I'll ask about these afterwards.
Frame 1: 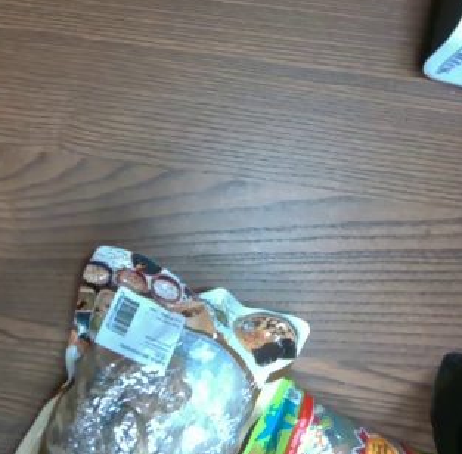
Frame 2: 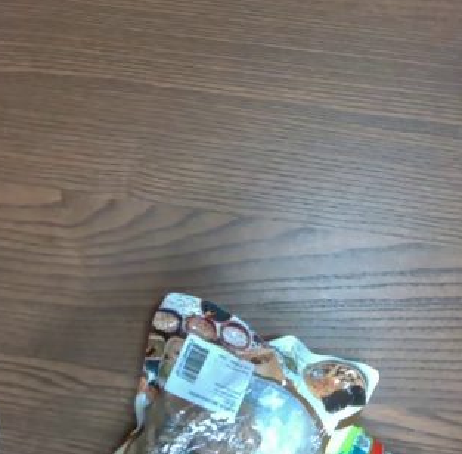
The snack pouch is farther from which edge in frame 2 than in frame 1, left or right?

Left.

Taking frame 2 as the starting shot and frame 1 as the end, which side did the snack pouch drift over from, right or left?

Right.

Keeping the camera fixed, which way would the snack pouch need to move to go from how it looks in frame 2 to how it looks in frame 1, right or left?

Left.

